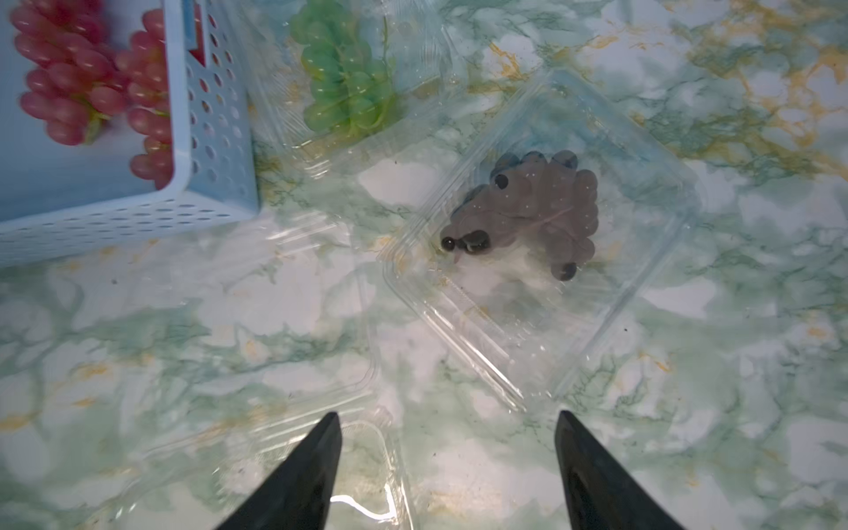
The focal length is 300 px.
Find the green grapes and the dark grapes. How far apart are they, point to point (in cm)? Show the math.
Green grapes: pixel (345, 82), depth: about 22.5 cm
Dark grapes: pixel (527, 215), depth: about 19.6 cm
Offset across the image: about 16.3 cm
Depth offset = 22.5 - 19.6 = 2.9 cm
Straight-line distance = sqrt(offset across the image^2 + depth offset^2) = sqrt(16.3^2 + 2.9^2) = 16.6 cm
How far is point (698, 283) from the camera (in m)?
0.238
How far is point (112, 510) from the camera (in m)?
0.222
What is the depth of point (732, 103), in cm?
25.6
